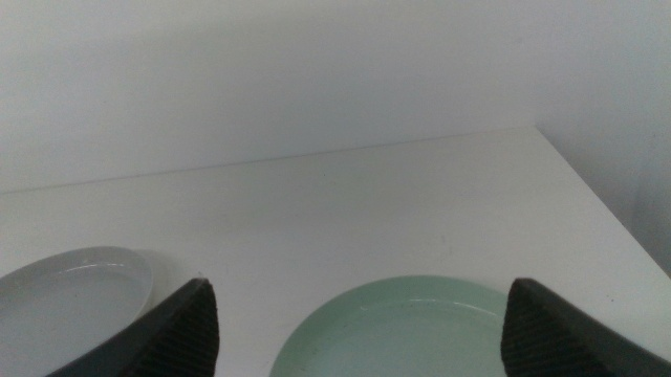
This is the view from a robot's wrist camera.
Operator: Please tell me the depth of the pale green bowl seen at 411,325 as seen from the camera. Report lengths in centimetres.
Robot: The camera is 34.0 cm from the pale green bowl seen at 411,325.
Operator: which way to nudge the arm for the pale green bowl seen at 411,325, left or right
Robot: right
